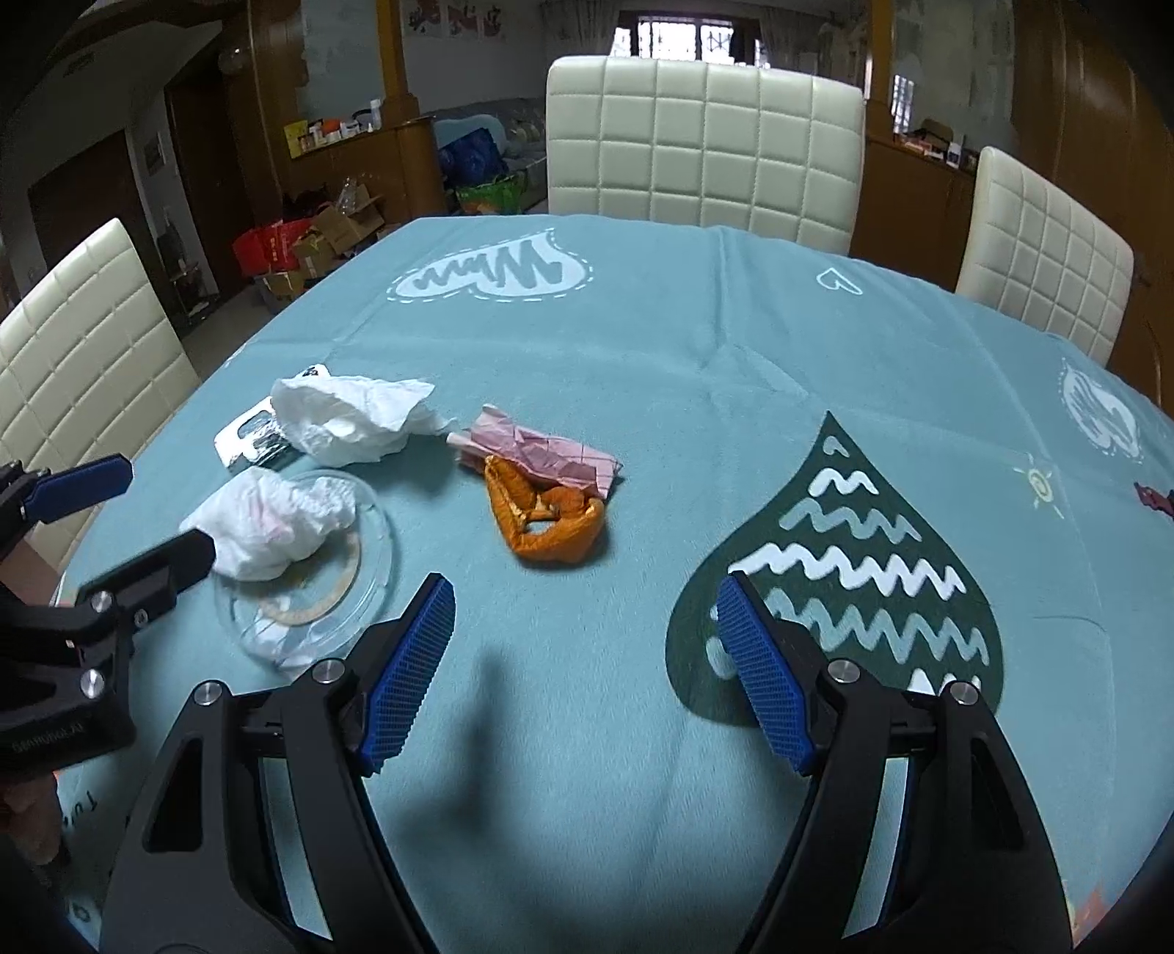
[request] would the small orange scrap be more than 2 in across
Yes or no?
[reply] No
[request] Need to know how long the small orange scrap is before moving on. In inches, please.
[reply] ~1.7 in
[request] Please report the distance between the lens and the small orange scrap. In inches, please.
[reply] ~6.4 in
